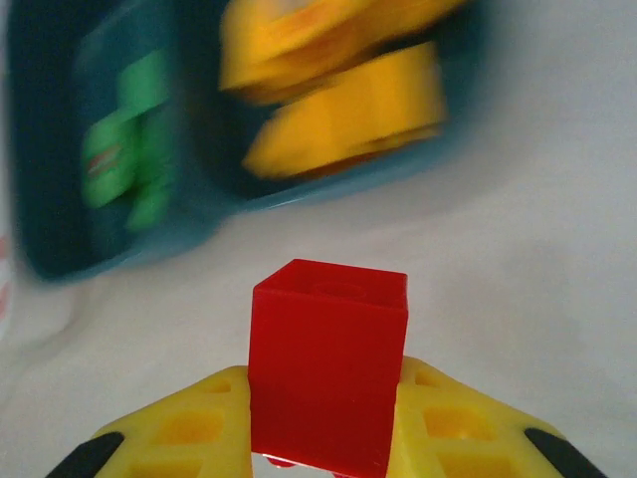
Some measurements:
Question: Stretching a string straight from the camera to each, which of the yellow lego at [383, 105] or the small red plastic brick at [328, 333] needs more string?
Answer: The yellow lego

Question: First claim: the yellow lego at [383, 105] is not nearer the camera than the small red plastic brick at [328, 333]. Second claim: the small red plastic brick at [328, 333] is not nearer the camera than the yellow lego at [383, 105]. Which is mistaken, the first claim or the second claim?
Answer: The second claim

